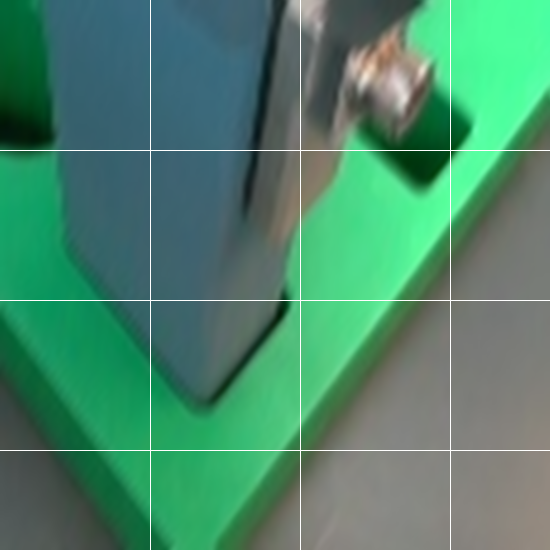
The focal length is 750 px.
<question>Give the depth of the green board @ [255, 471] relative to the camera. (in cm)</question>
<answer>17.6</answer>
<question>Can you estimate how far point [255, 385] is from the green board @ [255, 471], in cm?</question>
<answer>1.6</answer>
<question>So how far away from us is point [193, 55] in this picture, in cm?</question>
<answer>11.2</answer>
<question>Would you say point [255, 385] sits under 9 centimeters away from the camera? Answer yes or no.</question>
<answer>No</answer>
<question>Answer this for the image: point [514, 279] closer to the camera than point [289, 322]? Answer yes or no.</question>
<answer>No</answer>
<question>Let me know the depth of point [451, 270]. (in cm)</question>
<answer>26.6</answer>
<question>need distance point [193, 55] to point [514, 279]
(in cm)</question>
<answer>18.1</answer>
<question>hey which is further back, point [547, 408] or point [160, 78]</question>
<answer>point [547, 408]</answer>
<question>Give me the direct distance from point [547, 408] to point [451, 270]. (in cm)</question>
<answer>4.3</answer>
